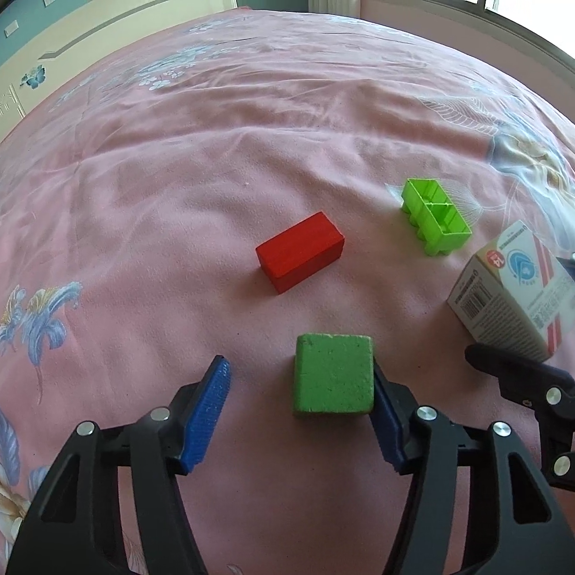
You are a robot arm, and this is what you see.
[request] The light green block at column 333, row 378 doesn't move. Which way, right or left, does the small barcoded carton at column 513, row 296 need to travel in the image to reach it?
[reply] Left.
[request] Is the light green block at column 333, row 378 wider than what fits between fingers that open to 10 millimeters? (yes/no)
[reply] Yes.
